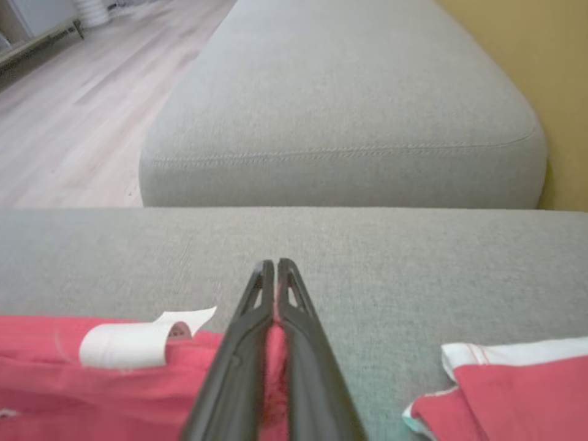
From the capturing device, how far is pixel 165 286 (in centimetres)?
20.2

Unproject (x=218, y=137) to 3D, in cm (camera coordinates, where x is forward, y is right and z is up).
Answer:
(39.8, -10.0, 10.9)

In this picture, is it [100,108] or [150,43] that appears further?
[150,43]

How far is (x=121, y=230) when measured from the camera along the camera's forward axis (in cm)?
26.0

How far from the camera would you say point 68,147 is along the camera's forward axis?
1.138 m

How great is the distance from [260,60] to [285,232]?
37.7 cm

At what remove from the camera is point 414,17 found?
59.8cm

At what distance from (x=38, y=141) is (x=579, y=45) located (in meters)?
1.651

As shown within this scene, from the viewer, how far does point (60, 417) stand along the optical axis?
12.8 centimetres

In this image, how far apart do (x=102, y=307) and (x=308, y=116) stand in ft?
1.039

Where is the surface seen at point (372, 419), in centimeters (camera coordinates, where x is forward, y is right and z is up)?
(13.5, 3.6, -9.2)

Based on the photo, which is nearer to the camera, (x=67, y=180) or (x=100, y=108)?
(x=67, y=180)

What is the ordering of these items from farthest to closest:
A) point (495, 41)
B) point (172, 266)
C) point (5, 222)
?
point (495, 41) > point (5, 222) > point (172, 266)

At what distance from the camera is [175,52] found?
1.782 metres

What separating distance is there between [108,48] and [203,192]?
232.1cm

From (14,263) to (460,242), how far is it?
14.16 inches

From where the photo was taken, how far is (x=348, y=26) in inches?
22.61

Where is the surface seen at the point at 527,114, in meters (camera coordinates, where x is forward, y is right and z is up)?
(0.389, 0.283, 0.128)

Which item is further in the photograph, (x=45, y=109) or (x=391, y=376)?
(x=45, y=109)

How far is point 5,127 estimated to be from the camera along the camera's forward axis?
4.461 ft

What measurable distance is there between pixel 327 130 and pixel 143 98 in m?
1.326

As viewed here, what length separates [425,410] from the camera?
0.393 feet

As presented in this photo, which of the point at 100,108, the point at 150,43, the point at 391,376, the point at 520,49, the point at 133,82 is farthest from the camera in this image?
the point at 150,43
